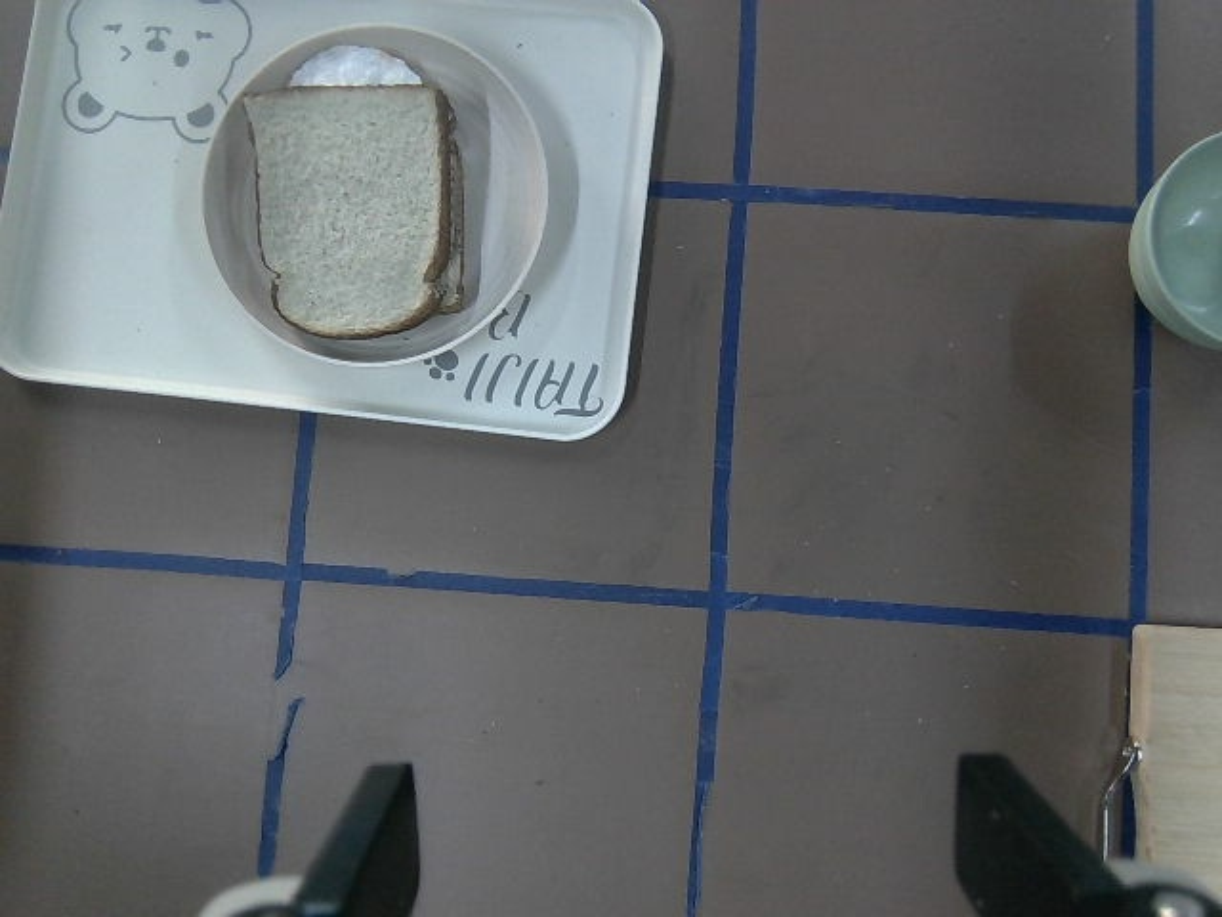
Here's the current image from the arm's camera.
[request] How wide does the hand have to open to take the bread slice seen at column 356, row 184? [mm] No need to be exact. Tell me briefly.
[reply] 105mm or so.
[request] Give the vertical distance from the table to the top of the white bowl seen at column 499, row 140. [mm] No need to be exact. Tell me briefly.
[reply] Its top is 16mm up.
